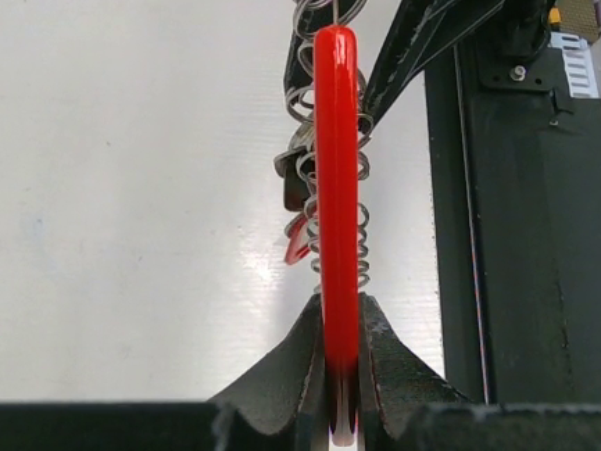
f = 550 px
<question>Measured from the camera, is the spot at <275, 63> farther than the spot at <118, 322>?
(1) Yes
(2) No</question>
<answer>1</answer>
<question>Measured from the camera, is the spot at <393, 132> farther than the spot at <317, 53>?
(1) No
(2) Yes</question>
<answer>2</answer>
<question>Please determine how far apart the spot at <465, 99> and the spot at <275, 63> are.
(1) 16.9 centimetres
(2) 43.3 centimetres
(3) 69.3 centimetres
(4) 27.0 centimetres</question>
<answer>1</answer>
